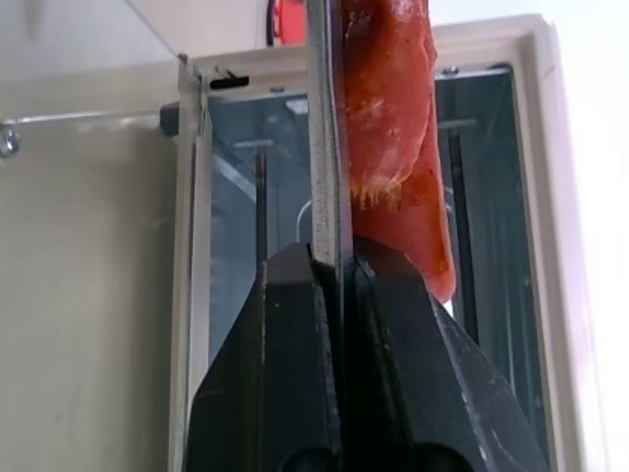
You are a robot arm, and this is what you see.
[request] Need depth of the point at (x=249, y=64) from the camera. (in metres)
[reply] 0.272 metres
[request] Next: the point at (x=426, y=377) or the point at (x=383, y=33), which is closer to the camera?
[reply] the point at (x=426, y=377)
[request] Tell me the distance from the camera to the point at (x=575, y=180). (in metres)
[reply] 0.235 metres
